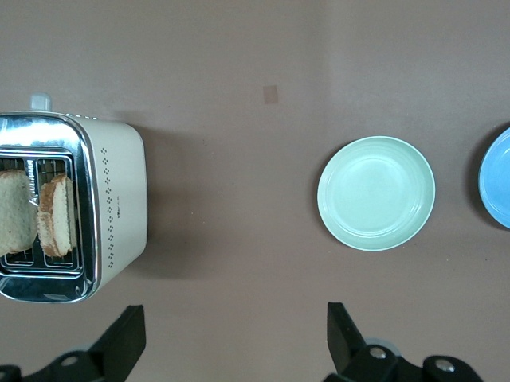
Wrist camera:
Does the slice at pixel <56, 215> lie within pixel columns width / 2 to width?

No

With pixel rows counted downward from the top edge, which has the smaller row number, the slice at pixel <56, 215> or the toaster at pixel <45, 143>?

The toaster

Would cropping away the right half of this picture keep the slice at pixel <56, 215> in view?

Yes

Which gripper side, right or left, should face away from the toaster at pixel <45, 143> for a sideways push, as the camera sees it?

Right

Suppose the image is rotated 180 degrees. Which of the toaster at pixel <45, 143> or the slice at pixel <56, 215> would end up nearer the bottom edge?

The toaster

